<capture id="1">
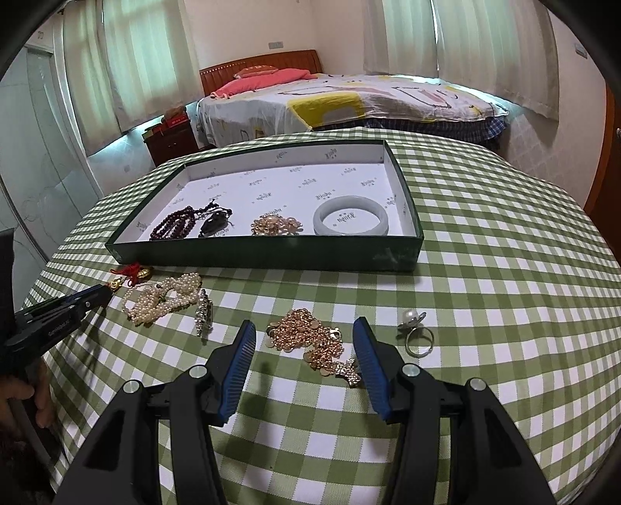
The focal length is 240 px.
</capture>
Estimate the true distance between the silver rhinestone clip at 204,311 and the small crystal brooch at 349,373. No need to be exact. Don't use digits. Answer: one hundred nine millimetres
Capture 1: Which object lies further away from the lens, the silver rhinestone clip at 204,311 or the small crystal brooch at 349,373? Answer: the silver rhinestone clip
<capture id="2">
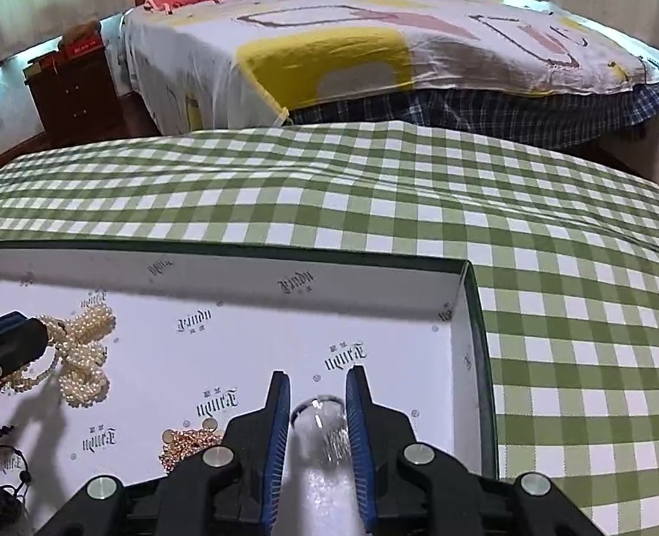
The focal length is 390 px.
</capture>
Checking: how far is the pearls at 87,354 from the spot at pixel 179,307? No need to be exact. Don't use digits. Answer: fifty-seven millimetres
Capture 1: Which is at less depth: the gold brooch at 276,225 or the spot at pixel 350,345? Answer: the spot at pixel 350,345
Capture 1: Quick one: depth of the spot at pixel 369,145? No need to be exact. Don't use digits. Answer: two hundred ninety-one millimetres
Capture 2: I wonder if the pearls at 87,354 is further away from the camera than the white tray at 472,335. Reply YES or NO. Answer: YES
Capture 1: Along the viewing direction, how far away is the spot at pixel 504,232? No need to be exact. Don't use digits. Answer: one hundred eighty-four millimetres
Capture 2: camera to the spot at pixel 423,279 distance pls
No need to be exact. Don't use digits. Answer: one hundred sixty-seven millimetres
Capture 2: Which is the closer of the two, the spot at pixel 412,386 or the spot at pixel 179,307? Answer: the spot at pixel 412,386
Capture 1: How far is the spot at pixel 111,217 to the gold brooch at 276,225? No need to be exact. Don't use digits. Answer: four hundred five millimetres
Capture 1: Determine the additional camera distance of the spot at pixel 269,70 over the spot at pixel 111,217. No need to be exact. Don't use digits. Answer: one thousand two hundred eighty-eight millimetres
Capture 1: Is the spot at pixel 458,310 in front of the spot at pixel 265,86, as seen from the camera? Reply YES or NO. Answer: YES
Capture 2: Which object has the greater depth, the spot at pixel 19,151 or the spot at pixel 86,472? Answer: the spot at pixel 19,151
